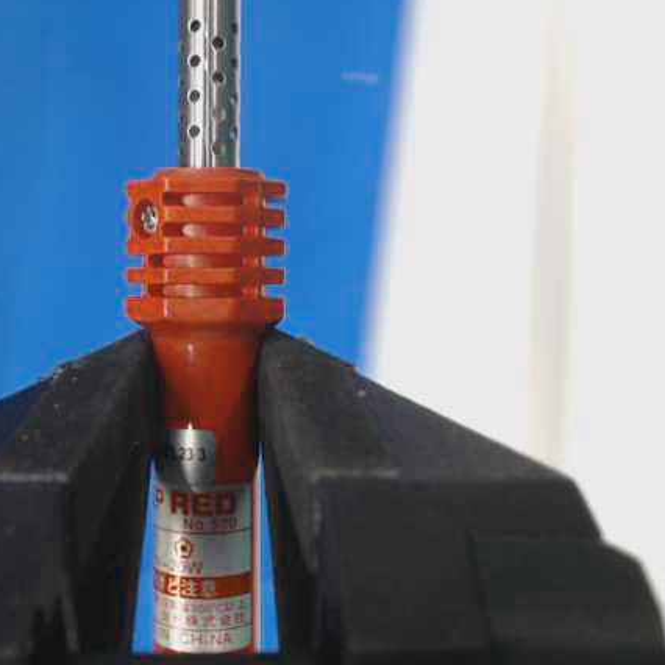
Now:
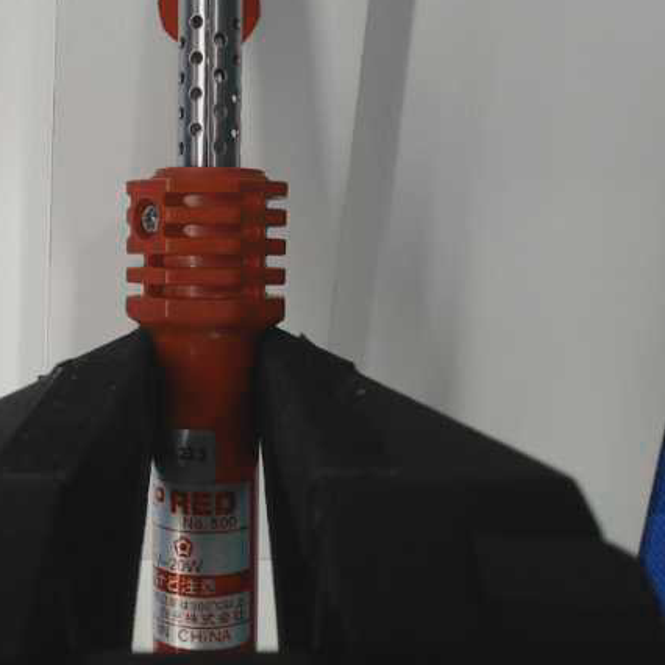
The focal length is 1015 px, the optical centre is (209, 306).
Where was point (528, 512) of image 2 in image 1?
on the gripper
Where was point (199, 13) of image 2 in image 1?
moved
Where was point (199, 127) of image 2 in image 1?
moved
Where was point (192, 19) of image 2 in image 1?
moved
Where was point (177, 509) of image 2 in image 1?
moved
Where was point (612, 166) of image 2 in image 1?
out of view
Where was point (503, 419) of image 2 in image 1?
out of view
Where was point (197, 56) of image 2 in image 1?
moved
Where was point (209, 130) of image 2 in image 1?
moved
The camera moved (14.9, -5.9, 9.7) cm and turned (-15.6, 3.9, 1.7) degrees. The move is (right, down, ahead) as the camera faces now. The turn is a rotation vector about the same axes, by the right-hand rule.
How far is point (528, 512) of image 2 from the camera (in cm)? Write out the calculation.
In image 1: it moves with the camera, so can't triangulate
Depth ~ 7.8 cm
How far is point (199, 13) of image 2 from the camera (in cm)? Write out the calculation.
In image 1: it moved, so can't triangulate
Depth ~ 15.2 cm
